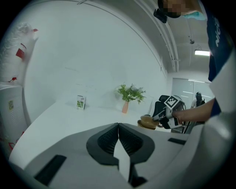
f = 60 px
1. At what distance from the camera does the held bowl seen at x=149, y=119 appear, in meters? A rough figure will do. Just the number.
0.31
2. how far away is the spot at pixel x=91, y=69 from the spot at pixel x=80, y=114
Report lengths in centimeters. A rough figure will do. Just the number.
40
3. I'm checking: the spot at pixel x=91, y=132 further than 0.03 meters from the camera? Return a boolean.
true
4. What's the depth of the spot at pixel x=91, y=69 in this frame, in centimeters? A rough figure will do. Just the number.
47
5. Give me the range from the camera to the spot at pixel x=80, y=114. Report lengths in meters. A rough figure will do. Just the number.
0.32
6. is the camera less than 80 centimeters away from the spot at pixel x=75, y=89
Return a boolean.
true
